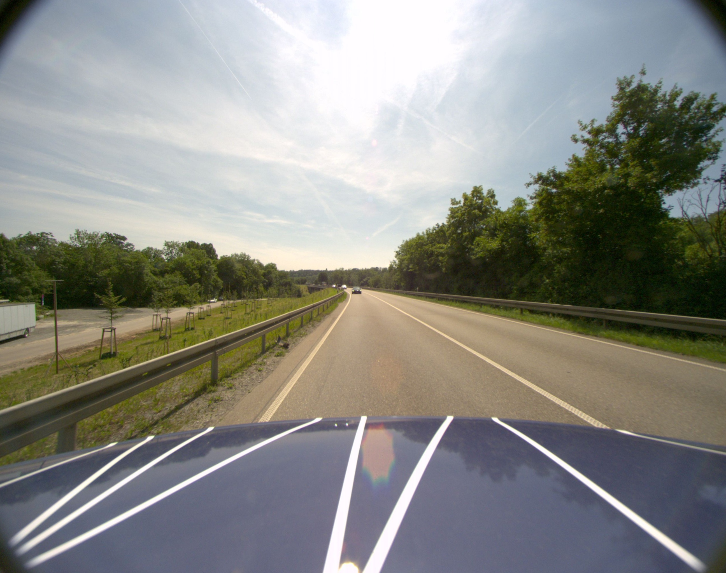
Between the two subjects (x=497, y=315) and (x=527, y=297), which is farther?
(x=527, y=297)

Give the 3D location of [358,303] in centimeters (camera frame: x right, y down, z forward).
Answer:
(-58, 131, 2434)

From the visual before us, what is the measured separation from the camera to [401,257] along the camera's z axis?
49.8m

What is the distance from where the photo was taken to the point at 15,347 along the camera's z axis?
66.8 ft

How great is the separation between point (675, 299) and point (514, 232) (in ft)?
28.2

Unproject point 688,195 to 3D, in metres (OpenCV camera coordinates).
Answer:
(11.14, -3.22, 8.77)

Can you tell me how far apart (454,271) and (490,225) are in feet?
27.0

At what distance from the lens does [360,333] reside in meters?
9.09

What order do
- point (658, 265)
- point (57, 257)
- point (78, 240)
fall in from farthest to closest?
point (78, 240) > point (57, 257) > point (658, 265)

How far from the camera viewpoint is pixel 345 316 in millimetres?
14356

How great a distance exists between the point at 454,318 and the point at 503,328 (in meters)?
2.84

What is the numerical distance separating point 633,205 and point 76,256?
85189 millimetres

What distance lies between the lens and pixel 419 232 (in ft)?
134

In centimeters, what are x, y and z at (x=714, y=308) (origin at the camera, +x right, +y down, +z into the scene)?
(988, 53, 719)

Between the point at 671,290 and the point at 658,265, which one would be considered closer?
the point at 671,290

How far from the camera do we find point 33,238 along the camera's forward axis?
50985mm

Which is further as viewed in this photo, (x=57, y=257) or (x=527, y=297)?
(x=57, y=257)

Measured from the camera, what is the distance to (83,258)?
5852cm

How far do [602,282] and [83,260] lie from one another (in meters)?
88.8

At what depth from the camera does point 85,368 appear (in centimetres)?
1394

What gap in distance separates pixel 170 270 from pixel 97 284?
56.8 feet

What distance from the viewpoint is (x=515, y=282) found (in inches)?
649

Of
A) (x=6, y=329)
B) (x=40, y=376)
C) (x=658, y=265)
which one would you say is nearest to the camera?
(x=658, y=265)
